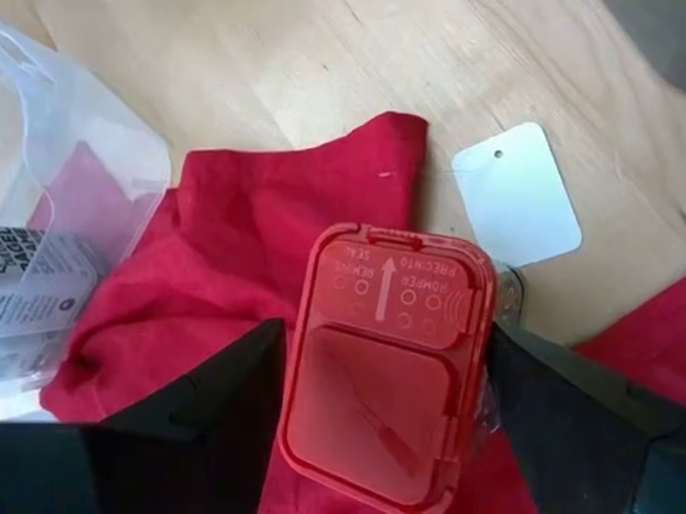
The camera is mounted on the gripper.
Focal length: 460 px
[request] Camera distance of the small red tin? Answer missing if you can't see it.
[reply] ~10.6 cm
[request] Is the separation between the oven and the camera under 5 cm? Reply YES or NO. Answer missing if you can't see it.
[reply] missing
